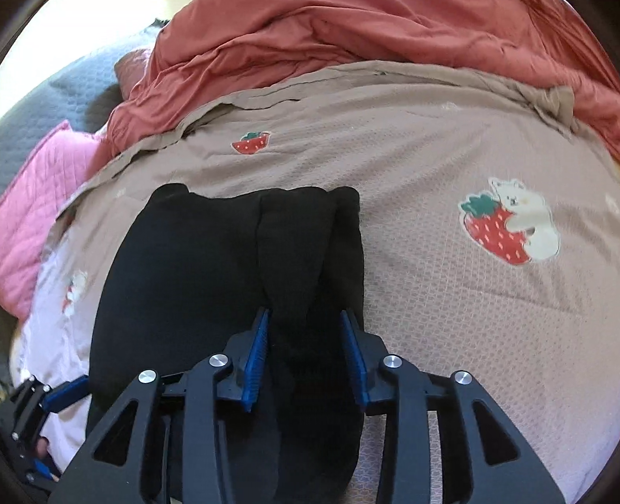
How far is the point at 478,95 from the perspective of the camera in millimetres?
238

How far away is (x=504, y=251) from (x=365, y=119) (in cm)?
21.9

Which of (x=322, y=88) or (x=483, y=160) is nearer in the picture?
(x=483, y=160)

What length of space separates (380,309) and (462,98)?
33.2 centimetres

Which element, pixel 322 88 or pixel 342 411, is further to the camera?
pixel 322 88

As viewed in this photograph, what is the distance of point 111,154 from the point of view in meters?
0.542

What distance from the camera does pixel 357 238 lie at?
14.5cm

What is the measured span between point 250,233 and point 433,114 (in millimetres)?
273

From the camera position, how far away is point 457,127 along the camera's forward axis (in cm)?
22.0

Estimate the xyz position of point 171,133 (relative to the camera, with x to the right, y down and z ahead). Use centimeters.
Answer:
(-29.2, -25.2, 40.8)

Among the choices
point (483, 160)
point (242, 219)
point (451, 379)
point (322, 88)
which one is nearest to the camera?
point (451, 379)

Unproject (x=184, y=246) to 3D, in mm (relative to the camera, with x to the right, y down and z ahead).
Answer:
(-85, -4, 148)

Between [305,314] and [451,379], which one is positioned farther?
[305,314]

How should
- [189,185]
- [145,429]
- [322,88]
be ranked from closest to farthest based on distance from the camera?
[145,429] < [189,185] < [322,88]

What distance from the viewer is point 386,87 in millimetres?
277

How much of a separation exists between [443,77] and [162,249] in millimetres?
414

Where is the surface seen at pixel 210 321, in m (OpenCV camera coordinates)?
(-0.054, 0.038, 0.121)

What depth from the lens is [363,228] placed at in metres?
0.178

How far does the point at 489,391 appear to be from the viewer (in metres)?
0.091

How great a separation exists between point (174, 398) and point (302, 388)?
0.062 m

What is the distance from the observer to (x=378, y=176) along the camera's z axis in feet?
0.668

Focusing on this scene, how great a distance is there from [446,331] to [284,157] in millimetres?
228

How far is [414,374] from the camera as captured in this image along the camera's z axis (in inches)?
2.72
